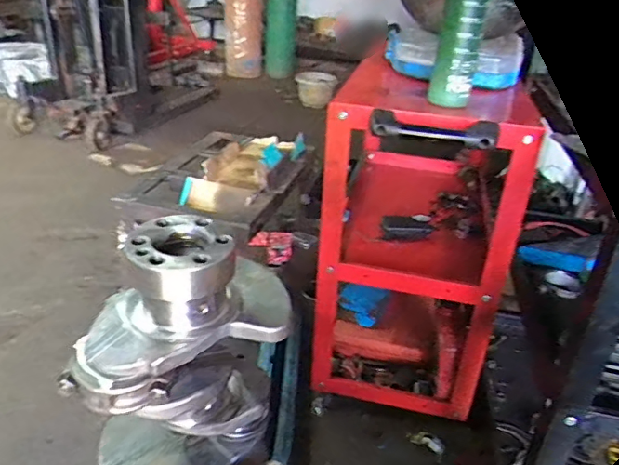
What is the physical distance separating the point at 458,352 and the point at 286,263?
69.9cm

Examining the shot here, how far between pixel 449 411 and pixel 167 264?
0.957 m

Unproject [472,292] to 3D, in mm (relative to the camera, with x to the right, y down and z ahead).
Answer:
(307, 113, 992)

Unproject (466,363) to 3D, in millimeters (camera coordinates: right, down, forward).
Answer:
(332, 277, 1117)

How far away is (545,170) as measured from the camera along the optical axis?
2.427m

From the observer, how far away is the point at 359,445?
3.699ft

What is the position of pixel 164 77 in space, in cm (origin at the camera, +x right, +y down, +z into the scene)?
(-74.6, -79.9, 272.3)

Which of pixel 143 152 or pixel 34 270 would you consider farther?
pixel 143 152

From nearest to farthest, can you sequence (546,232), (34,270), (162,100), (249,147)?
(546,232) < (34,270) < (249,147) < (162,100)

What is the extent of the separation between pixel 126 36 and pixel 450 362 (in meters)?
2.141

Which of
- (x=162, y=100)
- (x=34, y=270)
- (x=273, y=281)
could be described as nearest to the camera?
(x=273, y=281)

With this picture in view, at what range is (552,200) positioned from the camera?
2068 mm

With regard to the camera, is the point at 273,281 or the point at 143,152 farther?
the point at 143,152

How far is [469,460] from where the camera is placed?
1109 millimetres

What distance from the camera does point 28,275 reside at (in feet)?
5.025

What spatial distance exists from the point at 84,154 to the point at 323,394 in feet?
5.777

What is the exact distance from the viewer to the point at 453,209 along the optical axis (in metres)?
1.372

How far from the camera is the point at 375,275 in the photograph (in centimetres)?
100.1

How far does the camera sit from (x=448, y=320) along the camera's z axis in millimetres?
1180

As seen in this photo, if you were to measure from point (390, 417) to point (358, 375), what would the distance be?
0.415 feet

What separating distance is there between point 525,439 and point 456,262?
1.330ft

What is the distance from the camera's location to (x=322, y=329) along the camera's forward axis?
3.654 ft

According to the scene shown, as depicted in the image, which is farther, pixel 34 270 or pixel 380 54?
pixel 34 270
